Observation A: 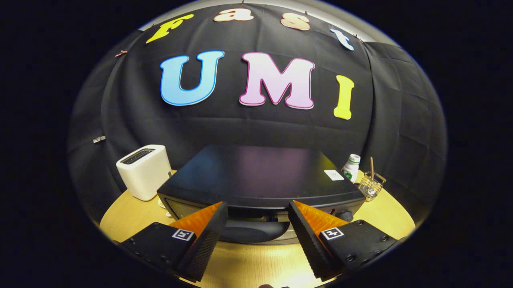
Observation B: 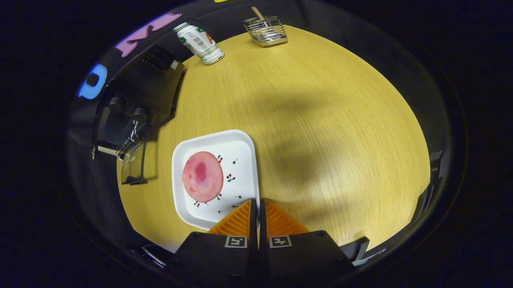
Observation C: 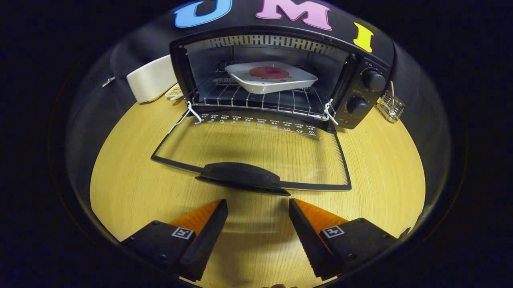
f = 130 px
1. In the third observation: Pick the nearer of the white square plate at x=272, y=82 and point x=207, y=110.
Looks like the white square plate at x=272, y=82.
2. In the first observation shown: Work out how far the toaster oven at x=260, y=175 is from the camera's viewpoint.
I'd say 20.5 centimeters.
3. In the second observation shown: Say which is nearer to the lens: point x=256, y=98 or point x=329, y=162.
Should be point x=329, y=162.
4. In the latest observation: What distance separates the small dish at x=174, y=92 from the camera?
Roughly 29.1 centimeters.
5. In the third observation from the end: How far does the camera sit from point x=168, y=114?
That's 47.8 centimeters.
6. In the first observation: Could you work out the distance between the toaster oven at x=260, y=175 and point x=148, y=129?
Roughly 64.0 centimeters in a straight line.
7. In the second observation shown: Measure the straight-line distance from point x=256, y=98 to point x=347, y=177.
Roughly 18.6 centimeters in a straight line.
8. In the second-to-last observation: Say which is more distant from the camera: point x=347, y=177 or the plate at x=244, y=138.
The more distant is the plate at x=244, y=138.
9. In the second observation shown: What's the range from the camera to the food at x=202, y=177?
I'd estimate 18.3 centimeters.
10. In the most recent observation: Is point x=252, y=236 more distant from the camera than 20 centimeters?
no
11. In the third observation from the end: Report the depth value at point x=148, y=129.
Its depth is about 47.5 centimeters.
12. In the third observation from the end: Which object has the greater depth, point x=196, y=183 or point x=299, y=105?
Point x=299, y=105 is the more distant one.
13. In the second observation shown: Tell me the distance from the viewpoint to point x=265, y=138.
It's 17.3 centimeters away.
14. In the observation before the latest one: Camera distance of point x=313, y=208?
13.4 centimeters or so.
